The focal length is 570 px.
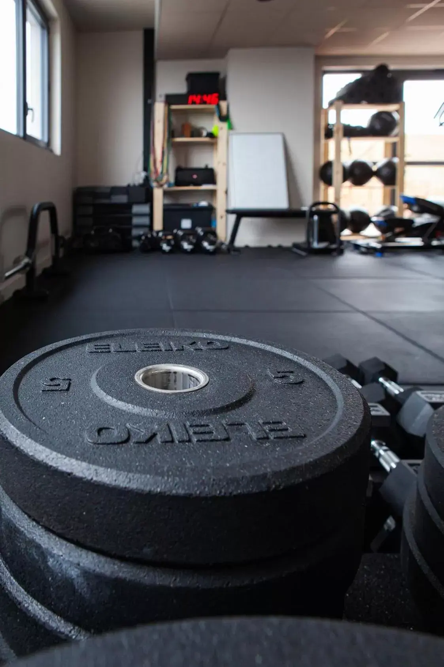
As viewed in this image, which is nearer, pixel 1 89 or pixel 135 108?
pixel 1 89

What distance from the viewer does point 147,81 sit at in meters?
7.20

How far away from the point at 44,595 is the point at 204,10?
19.7 ft

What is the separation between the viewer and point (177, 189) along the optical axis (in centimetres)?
699

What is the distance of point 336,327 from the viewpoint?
2494 mm

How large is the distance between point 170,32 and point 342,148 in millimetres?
3540

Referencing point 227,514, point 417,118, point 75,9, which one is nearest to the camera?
point 227,514

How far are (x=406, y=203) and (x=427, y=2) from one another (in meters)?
1.99

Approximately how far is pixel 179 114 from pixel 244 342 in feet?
22.8

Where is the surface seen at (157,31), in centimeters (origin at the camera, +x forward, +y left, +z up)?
(616, 70, 326)

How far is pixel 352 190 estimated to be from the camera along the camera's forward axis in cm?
857

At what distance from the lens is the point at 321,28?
244 inches

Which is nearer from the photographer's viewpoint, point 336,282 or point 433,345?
point 433,345

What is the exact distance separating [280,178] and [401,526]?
6341 mm

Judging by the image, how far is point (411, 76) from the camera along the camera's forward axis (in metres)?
7.64

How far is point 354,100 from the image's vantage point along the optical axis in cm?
679

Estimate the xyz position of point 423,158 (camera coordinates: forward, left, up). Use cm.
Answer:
(777, -275, 239)

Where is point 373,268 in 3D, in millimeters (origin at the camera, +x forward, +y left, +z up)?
(4852, -1287, 552)

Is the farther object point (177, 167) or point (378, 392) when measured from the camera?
point (177, 167)

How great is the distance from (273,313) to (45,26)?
4.35 m

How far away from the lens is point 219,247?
21.0 ft

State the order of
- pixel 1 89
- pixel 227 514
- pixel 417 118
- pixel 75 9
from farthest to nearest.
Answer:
pixel 417 118 > pixel 75 9 > pixel 1 89 > pixel 227 514

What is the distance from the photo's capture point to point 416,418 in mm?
1292
